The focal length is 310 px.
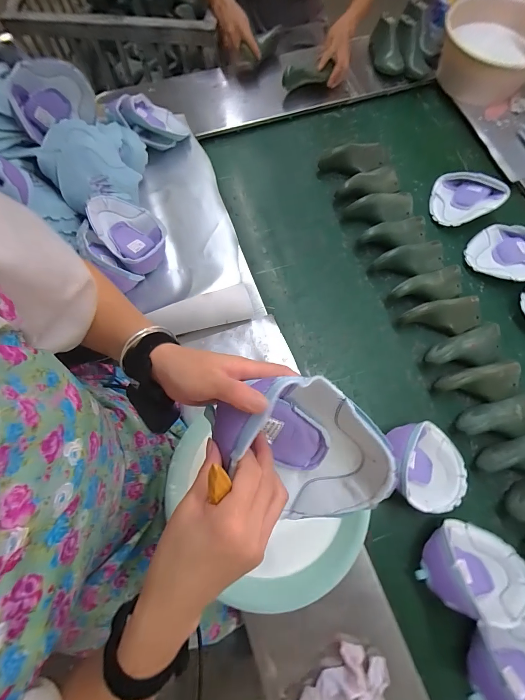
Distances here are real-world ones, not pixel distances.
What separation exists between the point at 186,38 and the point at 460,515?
137.1cm

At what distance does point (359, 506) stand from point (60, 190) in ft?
2.73

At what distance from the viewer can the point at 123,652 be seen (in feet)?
0.74

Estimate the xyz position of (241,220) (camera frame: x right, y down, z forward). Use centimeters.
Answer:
(-5.5, -33.7, 79.9)

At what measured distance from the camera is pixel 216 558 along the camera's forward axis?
0.22m

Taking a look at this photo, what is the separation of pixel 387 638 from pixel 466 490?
0.29m

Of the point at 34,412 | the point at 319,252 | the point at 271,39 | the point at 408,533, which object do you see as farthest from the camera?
the point at 271,39

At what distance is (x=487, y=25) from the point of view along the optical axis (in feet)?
2.89

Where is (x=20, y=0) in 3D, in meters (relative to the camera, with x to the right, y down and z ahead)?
(-0.771, -1.112, 0.980)

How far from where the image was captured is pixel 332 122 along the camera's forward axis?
924 mm

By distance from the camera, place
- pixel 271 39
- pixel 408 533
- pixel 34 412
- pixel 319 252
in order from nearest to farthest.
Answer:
pixel 34 412
pixel 408 533
pixel 319 252
pixel 271 39

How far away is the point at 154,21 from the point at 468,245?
1048mm

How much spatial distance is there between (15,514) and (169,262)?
0.61 m

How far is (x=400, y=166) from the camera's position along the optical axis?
2.788 feet

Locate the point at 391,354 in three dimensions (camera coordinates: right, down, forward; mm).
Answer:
(289, 10, 687)

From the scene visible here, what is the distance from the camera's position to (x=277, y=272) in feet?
2.47

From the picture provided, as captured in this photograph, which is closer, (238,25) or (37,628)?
(37,628)

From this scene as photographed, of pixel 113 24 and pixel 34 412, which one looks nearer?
pixel 34 412

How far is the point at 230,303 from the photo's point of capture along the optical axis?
0.62 metres

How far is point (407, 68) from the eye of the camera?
922mm

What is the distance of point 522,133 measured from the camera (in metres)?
0.83

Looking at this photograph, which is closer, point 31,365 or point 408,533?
point 31,365

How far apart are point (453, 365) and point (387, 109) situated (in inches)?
31.59
